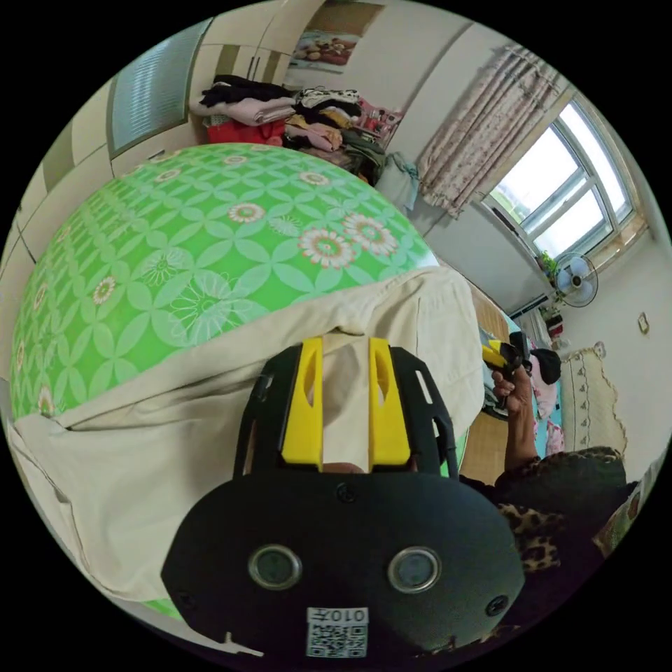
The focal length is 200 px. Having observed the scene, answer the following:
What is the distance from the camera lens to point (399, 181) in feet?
4.012

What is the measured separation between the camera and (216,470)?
16.4 centimetres

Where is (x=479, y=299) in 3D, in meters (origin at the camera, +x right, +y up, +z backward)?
(1.049, 0.320, -1.215)

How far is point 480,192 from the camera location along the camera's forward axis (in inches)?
49.09

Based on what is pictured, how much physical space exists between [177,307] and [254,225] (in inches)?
7.97

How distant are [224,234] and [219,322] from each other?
0.572 ft

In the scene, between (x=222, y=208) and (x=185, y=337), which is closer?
(x=185, y=337)

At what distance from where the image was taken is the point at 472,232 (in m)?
1.631

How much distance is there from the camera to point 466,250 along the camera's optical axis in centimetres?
182.0

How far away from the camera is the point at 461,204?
4.401ft

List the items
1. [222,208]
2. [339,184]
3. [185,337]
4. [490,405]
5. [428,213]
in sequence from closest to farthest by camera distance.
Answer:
[185,337] < [222,208] < [339,184] < [490,405] < [428,213]

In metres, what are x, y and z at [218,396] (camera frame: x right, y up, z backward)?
(-0.129, -0.057, -0.184)

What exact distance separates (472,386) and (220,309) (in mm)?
431

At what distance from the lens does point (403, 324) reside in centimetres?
26.8

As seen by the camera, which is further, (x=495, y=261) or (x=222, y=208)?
(x=495, y=261)

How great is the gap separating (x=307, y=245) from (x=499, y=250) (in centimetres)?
246.7

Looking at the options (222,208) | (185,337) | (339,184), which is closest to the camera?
(185,337)

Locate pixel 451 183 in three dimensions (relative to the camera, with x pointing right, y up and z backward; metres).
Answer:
(0.992, 1.388, -1.196)

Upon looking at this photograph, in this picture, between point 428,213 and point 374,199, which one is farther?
point 428,213

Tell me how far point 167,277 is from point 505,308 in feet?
10.812

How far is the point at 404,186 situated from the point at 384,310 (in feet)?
5.353

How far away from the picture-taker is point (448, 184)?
3.929 feet

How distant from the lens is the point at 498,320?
49.16 inches
